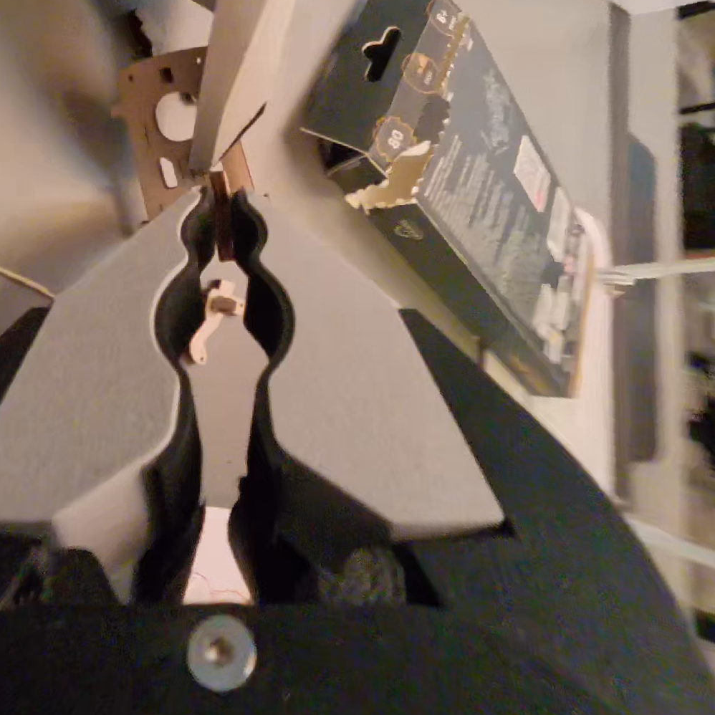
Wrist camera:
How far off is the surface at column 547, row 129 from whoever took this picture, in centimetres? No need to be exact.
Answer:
roughly 37 cm
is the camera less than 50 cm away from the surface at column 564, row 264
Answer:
yes
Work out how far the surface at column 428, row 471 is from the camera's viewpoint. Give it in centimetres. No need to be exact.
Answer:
roughly 8 cm
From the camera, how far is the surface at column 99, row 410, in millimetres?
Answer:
roughly 73 mm
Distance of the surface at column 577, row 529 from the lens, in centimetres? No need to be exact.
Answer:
roughly 7 cm
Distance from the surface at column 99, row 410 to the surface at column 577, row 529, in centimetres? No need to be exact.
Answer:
roughly 6 cm
